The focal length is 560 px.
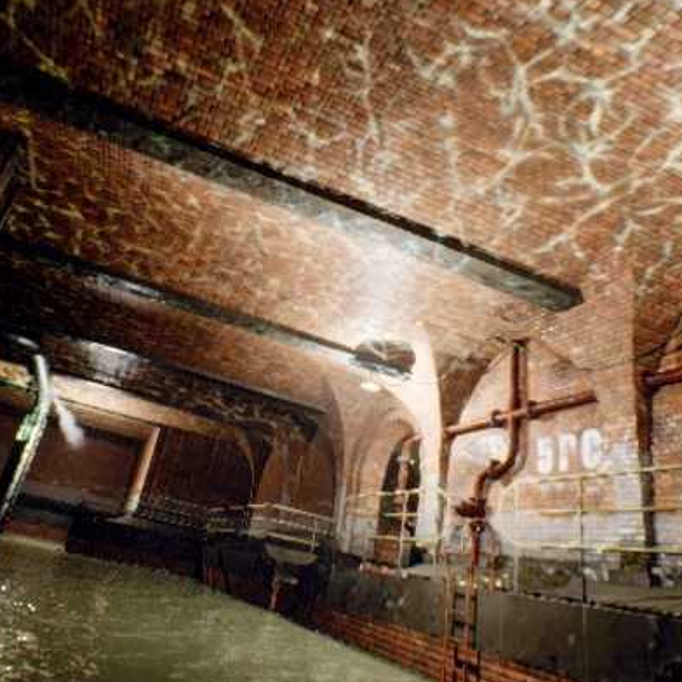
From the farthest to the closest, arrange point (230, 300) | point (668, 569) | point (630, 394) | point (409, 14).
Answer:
1. point (230, 300)
2. point (630, 394)
3. point (668, 569)
4. point (409, 14)

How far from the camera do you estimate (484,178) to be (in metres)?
7.29

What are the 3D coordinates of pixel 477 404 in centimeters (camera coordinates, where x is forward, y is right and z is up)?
(1273, 292, -131)

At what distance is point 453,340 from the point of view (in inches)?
479

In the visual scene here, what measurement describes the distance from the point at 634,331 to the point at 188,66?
7.31m

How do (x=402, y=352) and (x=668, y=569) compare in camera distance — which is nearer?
(x=668, y=569)

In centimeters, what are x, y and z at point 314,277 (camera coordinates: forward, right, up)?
(1068, -56, 127)

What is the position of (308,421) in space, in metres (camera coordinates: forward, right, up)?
(20.98, -1.30, -2.89)

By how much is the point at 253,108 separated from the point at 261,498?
2087 centimetres

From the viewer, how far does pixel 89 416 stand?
2760 centimetres

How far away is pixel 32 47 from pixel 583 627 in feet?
28.5

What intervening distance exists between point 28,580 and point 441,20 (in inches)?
1243

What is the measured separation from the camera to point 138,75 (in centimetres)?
620

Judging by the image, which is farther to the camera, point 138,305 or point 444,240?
point 138,305

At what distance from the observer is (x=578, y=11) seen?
16.4 ft

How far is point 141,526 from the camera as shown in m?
22.6

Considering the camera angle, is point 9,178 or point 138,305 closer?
point 9,178

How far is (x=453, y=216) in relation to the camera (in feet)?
25.9

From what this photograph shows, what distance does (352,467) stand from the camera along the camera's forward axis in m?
17.2

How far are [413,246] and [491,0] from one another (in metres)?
3.72

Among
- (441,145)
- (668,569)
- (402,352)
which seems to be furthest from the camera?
(402,352)

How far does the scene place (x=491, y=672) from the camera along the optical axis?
719 centimetres

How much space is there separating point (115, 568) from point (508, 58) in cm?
2130
